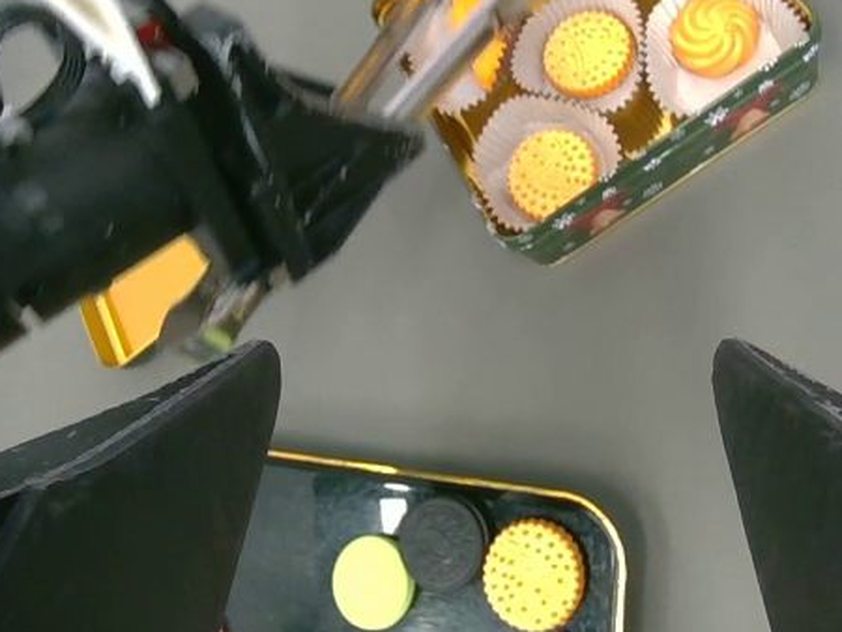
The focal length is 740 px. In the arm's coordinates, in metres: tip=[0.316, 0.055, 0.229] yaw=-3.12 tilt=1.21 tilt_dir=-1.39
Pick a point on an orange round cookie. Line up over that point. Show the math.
Orange round cookie: pixel (713, 30)
Going straight down, the gripper lands at: (677, 429)
Gap right in the picture ≈ 0.036 m
Gap up in the picture ≈ 0.184 m
Picture right, in the arm's axes = (cos(yaw), sin(yaw)) = (cos(-3.12), sin(-3.12)) = (-1.000, -0.022)
Picture up, in the arm's axes = (-sin(yaw), cos(yaw)) = (0.022, -1.000)
Move = gap right × picture right + gap up × picture up = 0.036 × (-1.000, -0.022) + 0.184 × (0.022, -1.000) = (-0.032, -0.185) m
New position = tip + move = (0.316, 0.055) + (-0.032, -0.185) = (0.284, -0.130) m
Distance to move = √((-0.032)² + (-0.185)²) = 0.188 m
Lined up before the move (within 0.02 m)? 0.188 ≥ 0.02, so no
